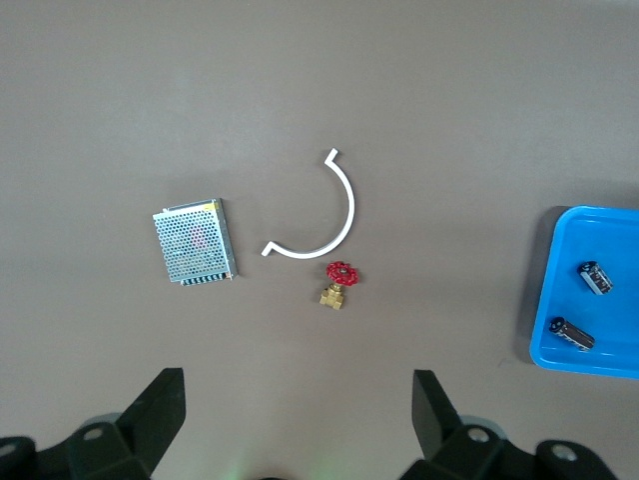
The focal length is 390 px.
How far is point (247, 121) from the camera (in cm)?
59.5
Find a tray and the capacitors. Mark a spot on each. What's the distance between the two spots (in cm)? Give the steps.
Tray: at (559, 290), depth ≈ 61.5 cm
Capacitors: at (596, 277), depth ≈ 57.9 cm
Difference in the image plane ≈ 4.1 cm
Depth difference = 61.5 - 57.9 = 3.6 cm
Straight-line distance = √(difference in the image plane² + depth difference²) = √(4.1² + 3.6²) = 5.5 cm
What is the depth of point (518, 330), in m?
0.637
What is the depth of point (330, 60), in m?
0.574
